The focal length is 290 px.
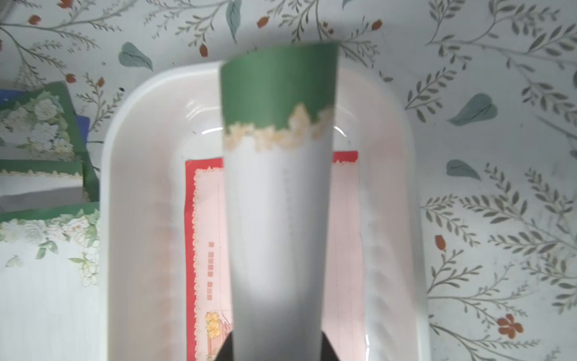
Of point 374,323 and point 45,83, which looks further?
point 45,83

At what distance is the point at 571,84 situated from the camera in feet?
0.653

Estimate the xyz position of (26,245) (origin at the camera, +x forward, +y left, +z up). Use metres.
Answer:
(0.196, 0.185, -0.043)

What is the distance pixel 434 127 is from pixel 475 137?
2.8 cm

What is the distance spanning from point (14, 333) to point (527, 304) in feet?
1.157

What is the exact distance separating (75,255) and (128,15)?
17.7cm

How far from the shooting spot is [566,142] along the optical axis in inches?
7.75

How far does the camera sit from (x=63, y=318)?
195 millimetres

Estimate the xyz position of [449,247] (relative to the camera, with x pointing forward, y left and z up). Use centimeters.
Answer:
(19.8, -10.9, -4.2)

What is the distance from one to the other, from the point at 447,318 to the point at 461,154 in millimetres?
103

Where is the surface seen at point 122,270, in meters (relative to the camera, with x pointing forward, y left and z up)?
(0.158, 0.094, -0.048)

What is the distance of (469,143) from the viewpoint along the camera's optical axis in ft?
0.662

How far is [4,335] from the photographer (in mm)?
199

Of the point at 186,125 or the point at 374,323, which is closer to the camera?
the point at 374,323

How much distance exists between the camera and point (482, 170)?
200 millimetres

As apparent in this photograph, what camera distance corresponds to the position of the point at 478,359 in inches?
7.54

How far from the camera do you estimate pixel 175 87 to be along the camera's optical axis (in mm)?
160

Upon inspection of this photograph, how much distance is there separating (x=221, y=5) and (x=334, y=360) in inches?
9.20

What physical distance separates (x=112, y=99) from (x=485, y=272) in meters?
0.296

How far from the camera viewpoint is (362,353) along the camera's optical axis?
19.2 centimetres
